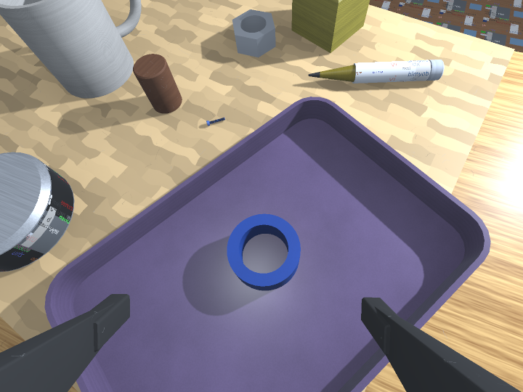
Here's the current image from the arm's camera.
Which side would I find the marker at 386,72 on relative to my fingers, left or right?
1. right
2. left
1.
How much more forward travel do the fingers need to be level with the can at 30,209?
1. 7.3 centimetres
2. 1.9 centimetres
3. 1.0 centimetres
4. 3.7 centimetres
1.
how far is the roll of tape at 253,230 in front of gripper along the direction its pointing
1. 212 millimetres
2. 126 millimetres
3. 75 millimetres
3.
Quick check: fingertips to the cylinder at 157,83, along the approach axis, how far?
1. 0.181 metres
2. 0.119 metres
2.
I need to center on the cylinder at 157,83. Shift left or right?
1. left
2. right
1.
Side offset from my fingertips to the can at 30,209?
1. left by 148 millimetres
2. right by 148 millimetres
1.
